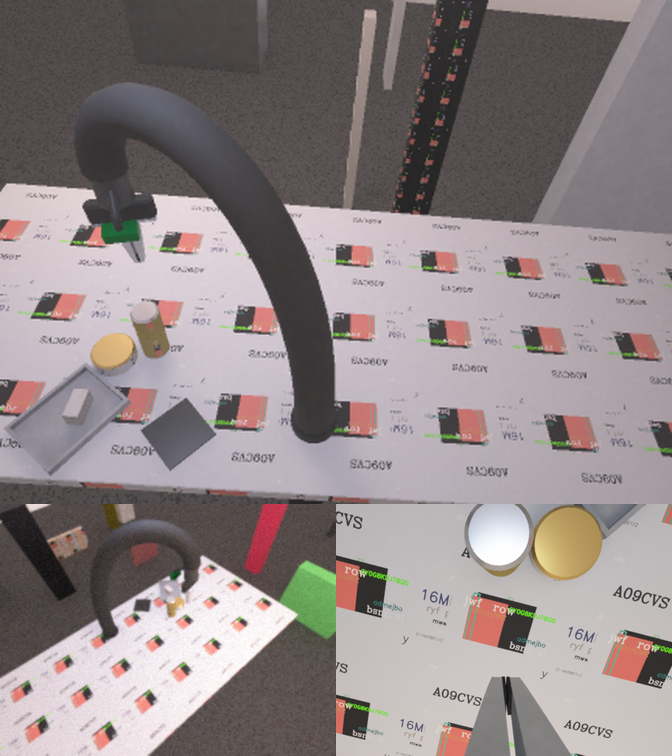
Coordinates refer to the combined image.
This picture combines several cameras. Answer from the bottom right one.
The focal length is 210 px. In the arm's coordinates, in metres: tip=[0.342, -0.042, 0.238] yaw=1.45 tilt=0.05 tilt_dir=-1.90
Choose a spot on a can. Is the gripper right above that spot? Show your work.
Can: pixel (498, 536)
Where the gripper would land: (504, 634)
Offset right in the picture ≈ -0.008 m
Offset up in the picture ≈ 0.107 m
Picture right, in the arm's axes = (cos(yaw), sin(yaw)) = (cos(1.45), sin(1.45)) = (0.121, 0.993)
Picture up, in the arm's axes = (-sin(yaw), cos(yaw)) = (-0.993, 0.121)
Move = offset right × picture right + offset up × picture up = -0.008 × (0.121, 0.993) + 0.107 × (-0.993, 0.121) = (-0.107, 0.005) m
New position = tip + move = (0.342, -0.042) + (-0.107, 0.005) = (0.235, -0.037) m
Distance to move = √((-0.107)² + 0.005²) = 0.107 m
Lined up (within 0.02 m)? 0.107 ≥ 0.02, so no
